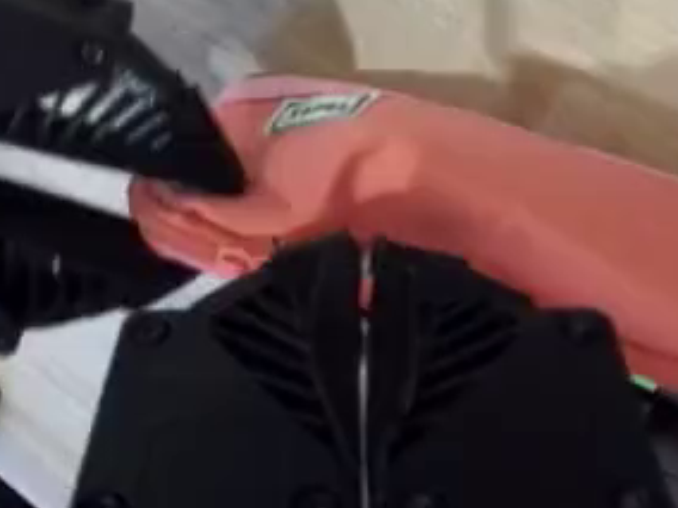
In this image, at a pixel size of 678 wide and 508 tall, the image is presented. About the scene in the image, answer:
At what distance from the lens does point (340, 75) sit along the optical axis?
1.028 feet

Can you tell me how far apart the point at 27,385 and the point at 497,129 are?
1.100 ft

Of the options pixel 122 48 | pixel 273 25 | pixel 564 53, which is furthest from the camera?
pixel 273 25

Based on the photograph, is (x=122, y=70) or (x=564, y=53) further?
(x=564, y=53)

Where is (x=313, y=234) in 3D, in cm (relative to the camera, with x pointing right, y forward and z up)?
(-0.7, 24.3, 0.5)

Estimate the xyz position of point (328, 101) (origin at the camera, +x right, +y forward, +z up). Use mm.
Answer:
(-3, 269, 48)

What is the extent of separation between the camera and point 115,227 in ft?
0.86

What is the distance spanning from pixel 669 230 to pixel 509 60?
0.274ft

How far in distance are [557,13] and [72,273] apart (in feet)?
0.55

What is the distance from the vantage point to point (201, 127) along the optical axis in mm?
250

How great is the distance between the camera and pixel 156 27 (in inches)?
13.39

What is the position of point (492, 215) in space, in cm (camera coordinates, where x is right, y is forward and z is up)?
(4.1, 23.2, 1.0)

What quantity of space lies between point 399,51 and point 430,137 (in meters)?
0.07

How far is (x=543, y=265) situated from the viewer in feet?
0.75

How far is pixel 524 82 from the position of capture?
0.28 metres

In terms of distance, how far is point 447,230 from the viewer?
236 mm

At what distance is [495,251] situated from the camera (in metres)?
0.23

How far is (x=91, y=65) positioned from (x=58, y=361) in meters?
0.27

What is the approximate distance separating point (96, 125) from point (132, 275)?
0.170 feet

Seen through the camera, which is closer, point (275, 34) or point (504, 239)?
point (504, 239)

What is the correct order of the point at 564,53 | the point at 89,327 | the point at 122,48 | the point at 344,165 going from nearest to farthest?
the point at 122,48
the point at 344,165
the point at 564,53
the point at 89,327

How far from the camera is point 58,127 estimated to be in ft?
0.75
